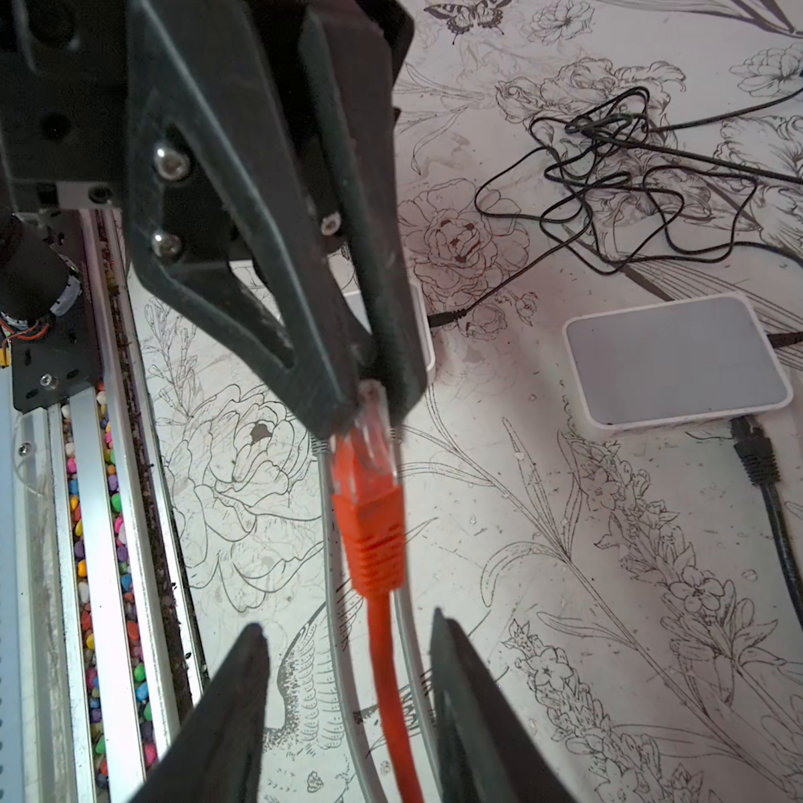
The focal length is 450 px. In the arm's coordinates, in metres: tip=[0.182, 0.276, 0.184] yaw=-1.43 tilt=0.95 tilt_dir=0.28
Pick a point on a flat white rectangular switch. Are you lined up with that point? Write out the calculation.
Flat white rectangular switch: at (674, 363)
Where the gripper would land if it went straight down: (401, 640)
Offset right in the image ≈ 0.165 m
Offset up in the image ≈ 0.129 m
Image right, in the arm's axes = (cos(yaw), sin(yaw)) = (cos(-1.43), sin(-1.43)) = (0.140, -0.990)
Image up, in the arm's axes = (-sin(yaw), cos(yaw)) = (0.990, 0.140)
Move = offset right × image right + offset up × image up = 0.165 × (0.140, -0.990) + 0.129 × (0.990, 0.140) = (0.151, -0.145) m
Goal = tip + move = (0.182, 0.276) + (0.151, -0.145) = (0.333, 0.131) m
Distance to move = √(0.151² + (-0.145)²) = 0.209 m
Lined up (within 0.02 m)? 0.209 ≥ 0.02, so no
